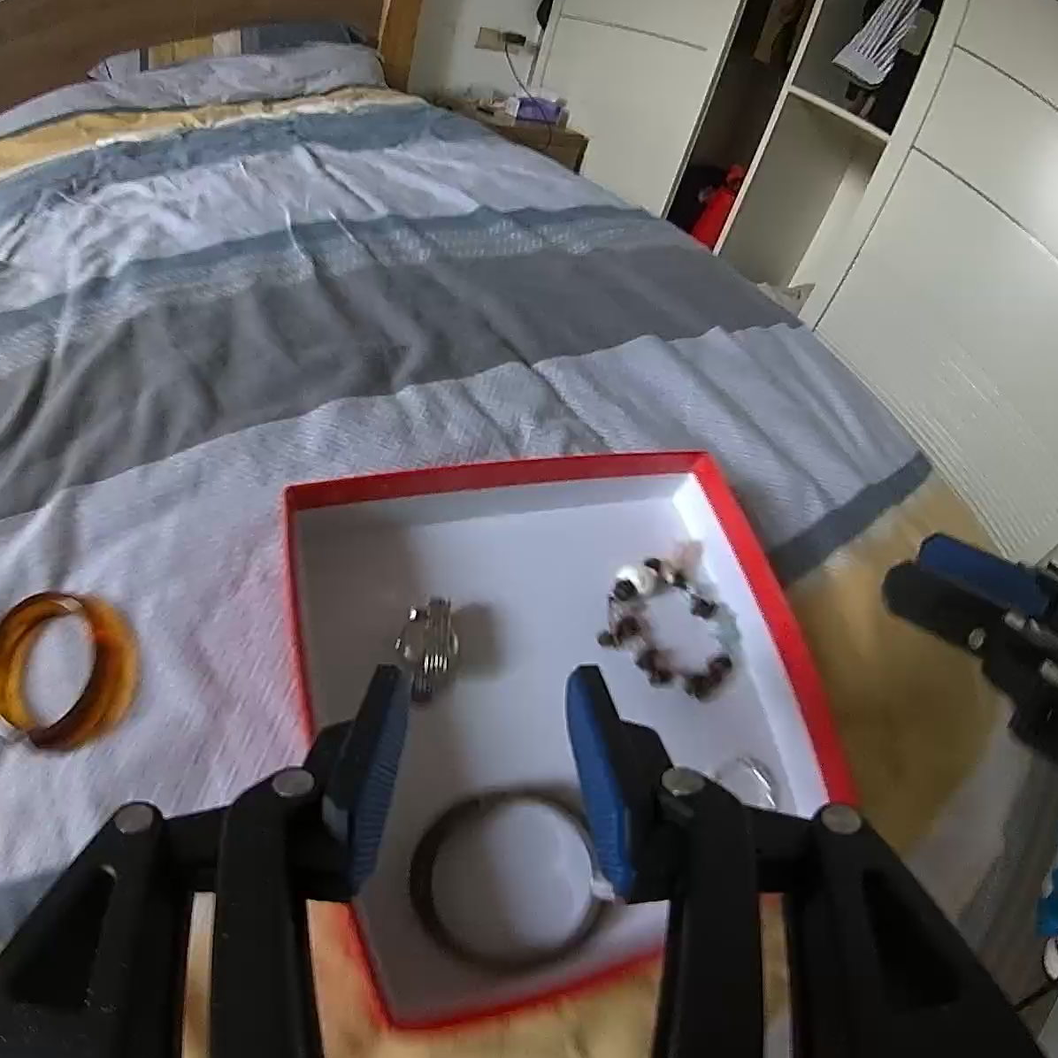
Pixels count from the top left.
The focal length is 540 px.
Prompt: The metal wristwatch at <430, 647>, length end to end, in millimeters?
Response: Maybe 37 millimeters.

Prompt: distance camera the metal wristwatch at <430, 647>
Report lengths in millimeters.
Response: That's 215 millimeters.

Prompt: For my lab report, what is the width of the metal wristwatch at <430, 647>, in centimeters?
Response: roughly 2.7 centimeters

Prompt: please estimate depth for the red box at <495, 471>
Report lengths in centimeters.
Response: About 23.3 centimeters.

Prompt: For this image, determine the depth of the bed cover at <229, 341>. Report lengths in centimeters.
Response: Maybe 30.5 centimeters.

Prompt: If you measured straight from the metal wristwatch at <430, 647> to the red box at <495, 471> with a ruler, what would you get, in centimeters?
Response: My estimate is 8.0 centimeters.

